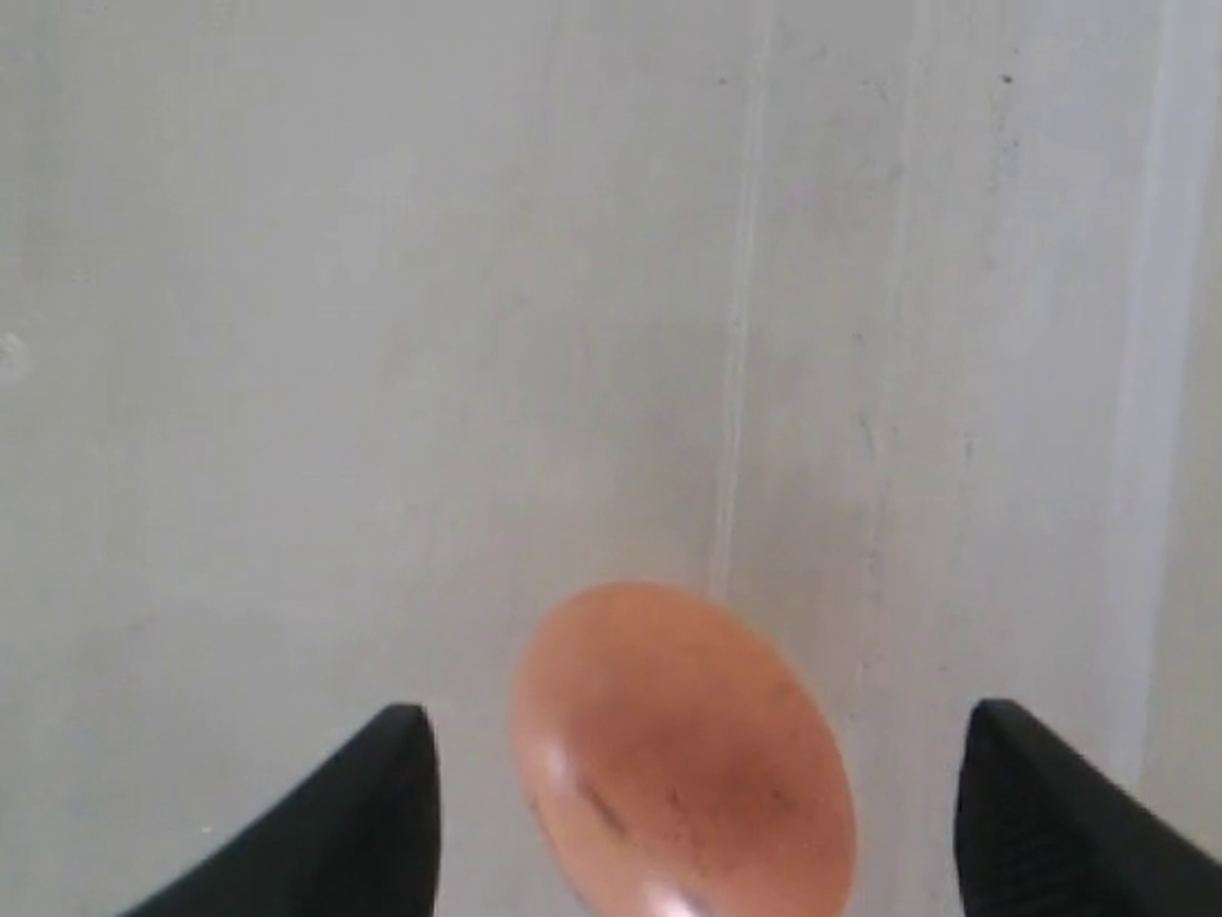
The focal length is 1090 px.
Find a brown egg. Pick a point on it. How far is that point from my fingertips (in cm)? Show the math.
Where the fingertips would meet: pixel (703, 781), depth ~ 12.0 cm
Brown egg: pixel (680, 762), depth ~ 14.2 cm
Ahead = object depth - fingertip depth = 14.2 - 12.0 = 2.2 cm
Right of the fingertips ~ -0.3 cm
Down from the fingertips ~ 0.3 cm
Total distance = sqrt(ahead**2 + right**2 + down**2) = sqrt(2.2**2 + (-0.3)**2 + 0.3**2) = 2.2 cm
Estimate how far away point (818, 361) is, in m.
0.18
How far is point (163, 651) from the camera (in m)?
0.18
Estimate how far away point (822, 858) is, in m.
0.14
